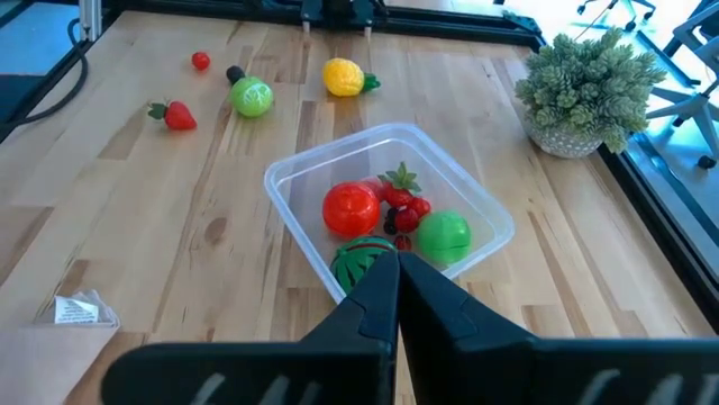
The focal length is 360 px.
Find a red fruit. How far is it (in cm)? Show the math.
Pixel: (349, 210)
Edges: (322, 216), (379, 202)
Size in the image = √((379 − 322)² + (216 − 202)²) = 59 px
Physical size ≈ 5.7 cm
Depth = focal length × physical size / size in the image = 360 × 5.7 / 59 = 34.8 cm
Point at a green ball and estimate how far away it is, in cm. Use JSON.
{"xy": [446, 235], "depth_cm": 33.9}
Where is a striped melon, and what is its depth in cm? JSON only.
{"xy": [357, 259], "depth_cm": 29.3}
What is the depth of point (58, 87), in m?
0.499
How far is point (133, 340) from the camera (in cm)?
29.3
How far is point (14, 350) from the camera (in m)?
0.251
